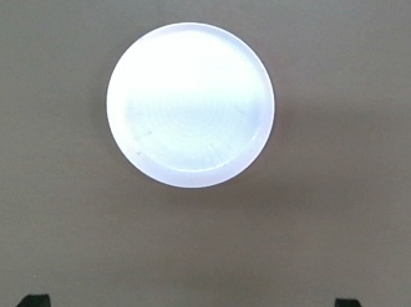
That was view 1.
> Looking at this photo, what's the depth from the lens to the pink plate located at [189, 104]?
The camera is 547 mm from the pink plate located at [189, 104].
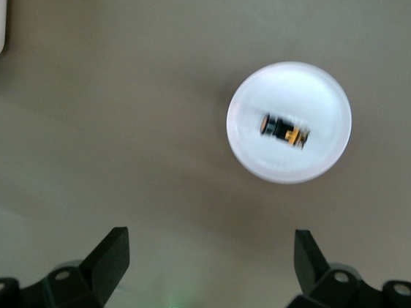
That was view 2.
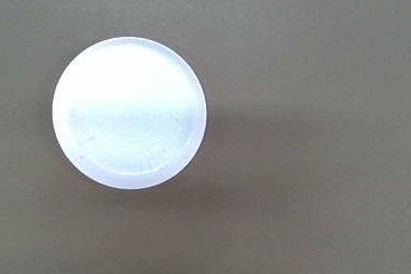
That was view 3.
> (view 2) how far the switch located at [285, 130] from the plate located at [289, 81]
The distance is about 74 mm.
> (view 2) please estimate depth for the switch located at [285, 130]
Maybe 410 mm.
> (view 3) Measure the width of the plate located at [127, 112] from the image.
Around 187 mm, I'd say.
